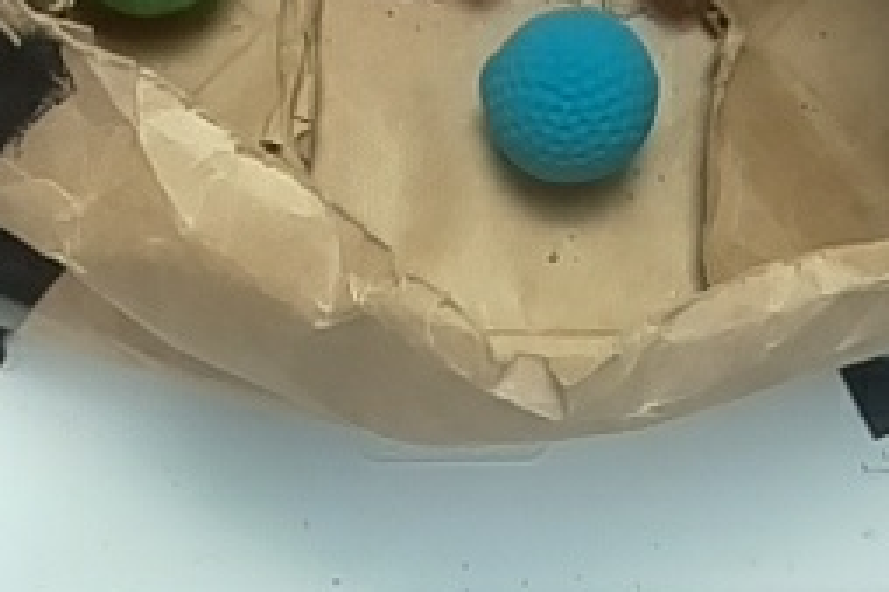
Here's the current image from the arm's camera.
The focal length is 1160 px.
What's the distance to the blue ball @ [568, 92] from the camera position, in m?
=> Roughly 0.268 meters from the viewpoint.
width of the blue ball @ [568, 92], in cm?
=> I'd say 4.1 centimeters.
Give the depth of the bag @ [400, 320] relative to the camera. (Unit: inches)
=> Its depth is about 6.8 inches.
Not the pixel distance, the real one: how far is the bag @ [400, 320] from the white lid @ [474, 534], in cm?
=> They're about 12.7 centimeters apart.
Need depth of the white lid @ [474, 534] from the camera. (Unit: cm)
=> 28.8 centimeters.
